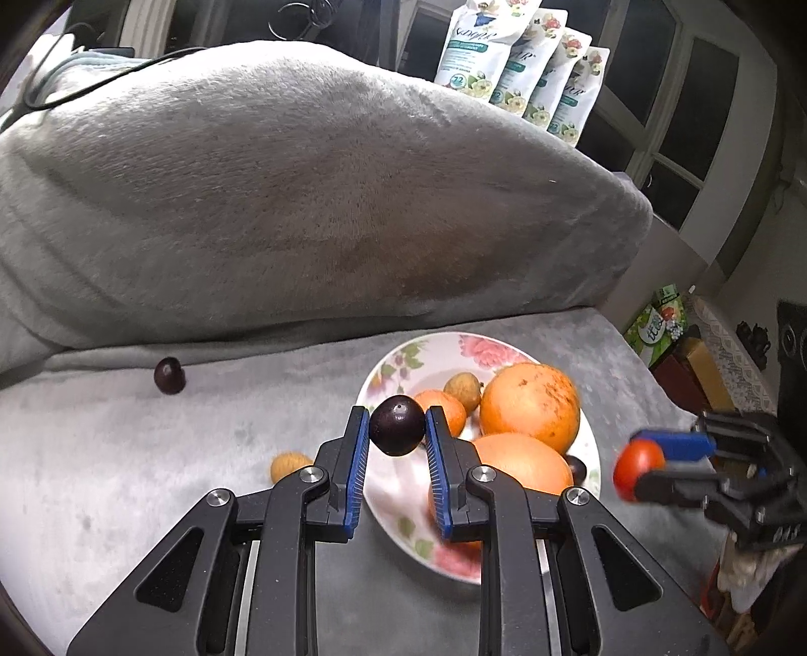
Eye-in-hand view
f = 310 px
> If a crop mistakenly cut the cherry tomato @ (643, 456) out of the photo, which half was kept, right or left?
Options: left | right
left
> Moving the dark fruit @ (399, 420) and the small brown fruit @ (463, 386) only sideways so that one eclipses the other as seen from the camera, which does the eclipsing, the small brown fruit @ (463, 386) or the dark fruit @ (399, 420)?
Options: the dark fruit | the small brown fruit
the dark fruit
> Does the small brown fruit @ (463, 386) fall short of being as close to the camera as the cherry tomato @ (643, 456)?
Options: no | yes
yes
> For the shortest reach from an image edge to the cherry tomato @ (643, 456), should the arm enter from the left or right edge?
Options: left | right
right
